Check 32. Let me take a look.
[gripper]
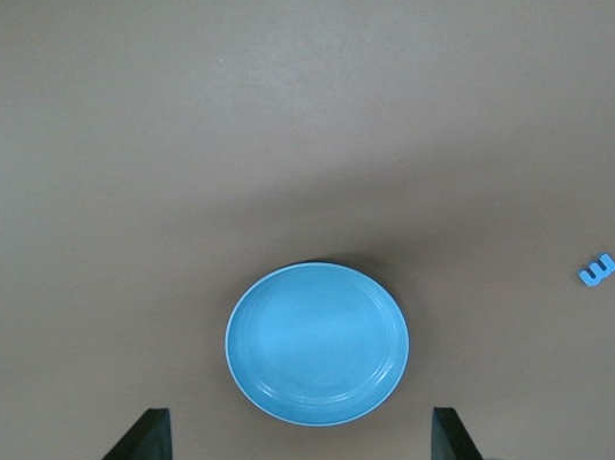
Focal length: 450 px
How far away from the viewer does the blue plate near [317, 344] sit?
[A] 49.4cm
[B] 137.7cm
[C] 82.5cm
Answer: A
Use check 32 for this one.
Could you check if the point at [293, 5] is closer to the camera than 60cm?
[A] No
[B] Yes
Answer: B
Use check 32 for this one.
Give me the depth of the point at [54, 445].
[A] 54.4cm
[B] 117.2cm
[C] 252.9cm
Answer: A
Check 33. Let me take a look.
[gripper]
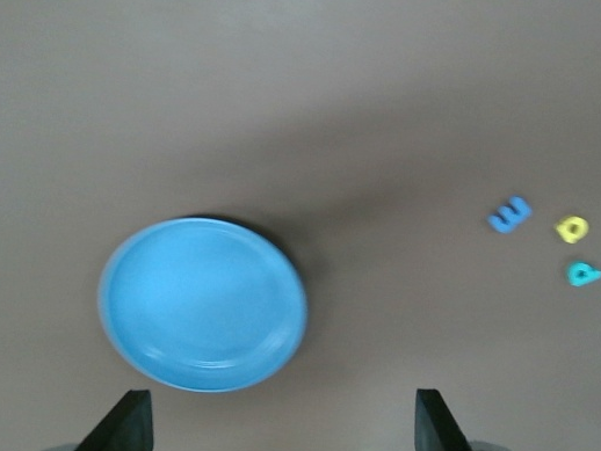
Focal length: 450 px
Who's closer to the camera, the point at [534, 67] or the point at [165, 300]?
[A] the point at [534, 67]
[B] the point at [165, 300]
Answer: A
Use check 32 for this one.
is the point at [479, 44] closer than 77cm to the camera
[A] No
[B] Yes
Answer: B
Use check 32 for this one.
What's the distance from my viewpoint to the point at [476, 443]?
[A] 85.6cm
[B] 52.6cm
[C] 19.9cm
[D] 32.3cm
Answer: B
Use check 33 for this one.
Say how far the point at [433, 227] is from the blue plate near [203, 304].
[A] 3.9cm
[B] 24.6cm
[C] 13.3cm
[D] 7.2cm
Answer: B
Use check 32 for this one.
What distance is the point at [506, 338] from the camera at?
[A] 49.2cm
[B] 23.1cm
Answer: A
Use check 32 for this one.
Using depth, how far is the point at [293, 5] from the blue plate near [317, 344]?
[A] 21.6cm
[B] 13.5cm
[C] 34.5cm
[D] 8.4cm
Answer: C
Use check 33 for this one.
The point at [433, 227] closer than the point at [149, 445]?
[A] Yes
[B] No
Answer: B
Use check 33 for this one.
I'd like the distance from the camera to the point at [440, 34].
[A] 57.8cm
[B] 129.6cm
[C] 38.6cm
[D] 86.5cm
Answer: C
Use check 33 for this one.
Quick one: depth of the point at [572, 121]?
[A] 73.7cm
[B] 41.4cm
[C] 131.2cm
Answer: B
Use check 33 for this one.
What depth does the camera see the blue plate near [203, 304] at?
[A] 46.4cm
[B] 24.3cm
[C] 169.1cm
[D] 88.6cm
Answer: A
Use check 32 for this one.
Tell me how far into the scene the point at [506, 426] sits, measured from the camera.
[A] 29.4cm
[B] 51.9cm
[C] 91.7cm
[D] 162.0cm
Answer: B
